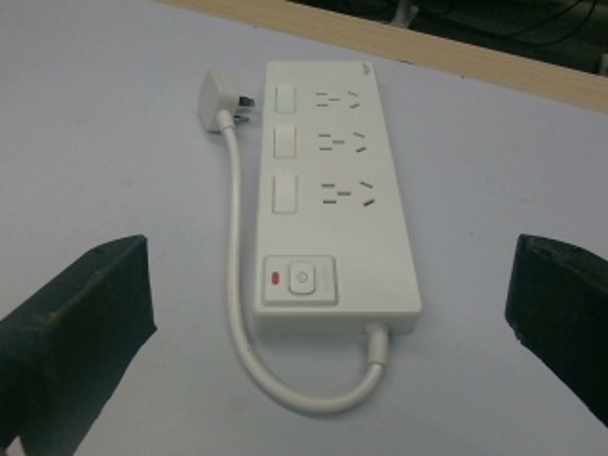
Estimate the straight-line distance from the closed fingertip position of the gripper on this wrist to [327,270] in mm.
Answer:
105

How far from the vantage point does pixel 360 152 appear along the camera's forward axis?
0.27 metres

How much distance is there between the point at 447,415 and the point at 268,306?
10.1 cm

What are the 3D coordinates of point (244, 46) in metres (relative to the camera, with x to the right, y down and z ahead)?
(-0.056, -0.169, 0.380)

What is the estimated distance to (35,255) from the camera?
0.24 m

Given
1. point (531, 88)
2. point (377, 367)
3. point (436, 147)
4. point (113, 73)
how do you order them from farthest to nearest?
point (531, 88) → point (113, 73) → point (436, 147) → point (377, 367)

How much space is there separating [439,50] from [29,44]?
0.40 meters

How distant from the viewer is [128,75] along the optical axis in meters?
0.35

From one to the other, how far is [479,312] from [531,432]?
0.202 ft

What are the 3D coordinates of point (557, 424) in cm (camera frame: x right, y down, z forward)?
(12.2, 9.4, 20.1)

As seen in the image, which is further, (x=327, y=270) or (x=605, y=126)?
(x=605, y=126)

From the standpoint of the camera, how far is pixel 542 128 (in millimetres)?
324

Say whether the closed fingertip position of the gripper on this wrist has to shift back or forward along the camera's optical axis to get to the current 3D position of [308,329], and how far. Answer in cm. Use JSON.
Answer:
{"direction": "forward", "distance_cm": 10.2}

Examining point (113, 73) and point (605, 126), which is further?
point (113, 73)

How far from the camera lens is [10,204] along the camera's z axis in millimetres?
266

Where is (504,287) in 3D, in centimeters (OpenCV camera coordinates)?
(11.6, 3.5, 24.3)

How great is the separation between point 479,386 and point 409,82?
9.79 inches

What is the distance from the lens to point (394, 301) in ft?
0.68

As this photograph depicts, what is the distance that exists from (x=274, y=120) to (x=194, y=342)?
0.16 m

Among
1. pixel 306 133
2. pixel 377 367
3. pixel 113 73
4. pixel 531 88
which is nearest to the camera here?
pixel 377 367

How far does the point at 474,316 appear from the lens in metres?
0.23

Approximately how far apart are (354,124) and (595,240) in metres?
0.17

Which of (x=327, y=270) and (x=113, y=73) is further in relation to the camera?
(x=113, y=73)

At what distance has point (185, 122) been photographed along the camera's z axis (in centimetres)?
31.7

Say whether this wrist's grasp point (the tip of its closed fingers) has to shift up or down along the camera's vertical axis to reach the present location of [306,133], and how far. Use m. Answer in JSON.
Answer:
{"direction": "up", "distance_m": 0.070}

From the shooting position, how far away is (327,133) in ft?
0.91

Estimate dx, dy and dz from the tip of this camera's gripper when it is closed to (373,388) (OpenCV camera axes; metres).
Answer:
(0.028, 0.071, 0.086)
